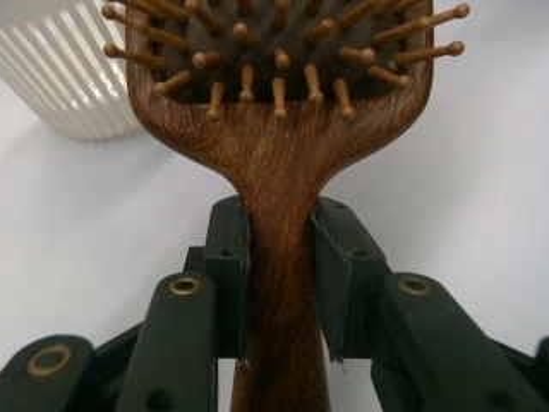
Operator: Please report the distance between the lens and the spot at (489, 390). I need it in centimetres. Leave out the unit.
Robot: 4.8
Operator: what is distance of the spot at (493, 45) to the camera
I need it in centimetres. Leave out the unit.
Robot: 22.7
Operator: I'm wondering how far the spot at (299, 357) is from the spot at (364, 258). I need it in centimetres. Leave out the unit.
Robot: 2.9
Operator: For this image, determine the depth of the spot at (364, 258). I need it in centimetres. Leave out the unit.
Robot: 7.0
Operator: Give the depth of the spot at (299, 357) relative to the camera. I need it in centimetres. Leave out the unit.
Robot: 8.2
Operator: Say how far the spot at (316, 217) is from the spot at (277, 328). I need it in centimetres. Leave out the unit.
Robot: 2.6
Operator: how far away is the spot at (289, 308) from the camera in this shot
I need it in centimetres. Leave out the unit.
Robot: 8.3
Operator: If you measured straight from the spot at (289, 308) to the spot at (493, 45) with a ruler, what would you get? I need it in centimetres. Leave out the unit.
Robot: 22.2
